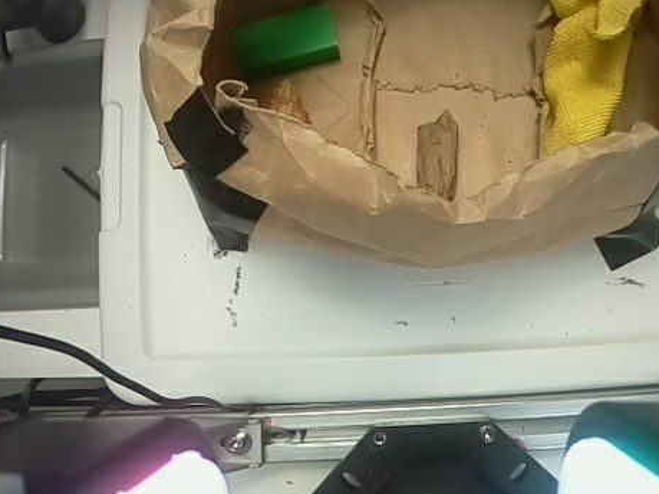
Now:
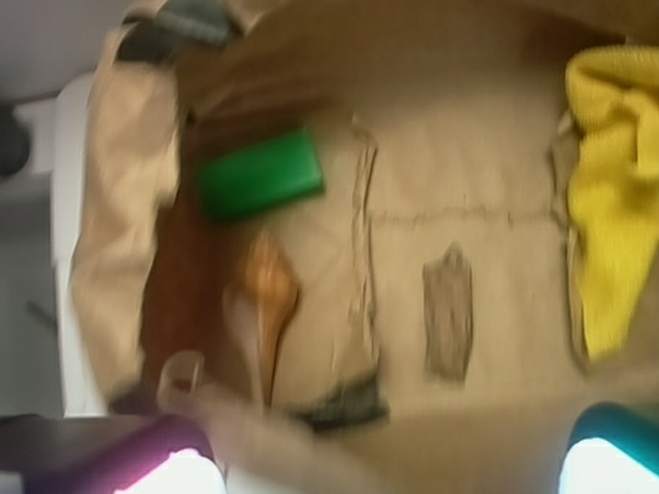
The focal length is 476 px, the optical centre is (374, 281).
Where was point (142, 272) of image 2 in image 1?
[202, 40]
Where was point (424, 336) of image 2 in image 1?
[414, 186]
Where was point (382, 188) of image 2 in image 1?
[388, 62]
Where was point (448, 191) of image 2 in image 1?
[444, 68]
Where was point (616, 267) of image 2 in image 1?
[578, 127]
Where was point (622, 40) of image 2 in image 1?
out of view
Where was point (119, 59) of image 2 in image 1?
out of view
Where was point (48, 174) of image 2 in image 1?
[100, 39]
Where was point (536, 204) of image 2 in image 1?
[517, 86]
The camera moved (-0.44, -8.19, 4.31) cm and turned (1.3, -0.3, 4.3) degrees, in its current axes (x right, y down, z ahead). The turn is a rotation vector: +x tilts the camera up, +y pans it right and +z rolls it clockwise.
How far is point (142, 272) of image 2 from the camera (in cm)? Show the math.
In image 1: (202, 40)
Lens distortion: too large to triangulate
Depth by eye ≈ 13.8 cm
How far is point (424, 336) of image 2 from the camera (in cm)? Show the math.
In image 1: (414, 186)
Lens distortion: small
Without the rotation = (414, 186) rotated by (-1.3, 0.3, -4.3) degrees = (410, 194)
Parallax in y = 194 − 336 = -142 px
Pixels from centre = 194 − 281 = -87 px
Depth = (focal length × move down − pixels from centre × move ahead) ÷ parallax = (476 × (-8.19) − (-87) × 4.31) ÷ (-142) = (-3898.44 − (-374.97)) ÷ (-142) = -3523.47 ÷ (-142) = 24.8 cm
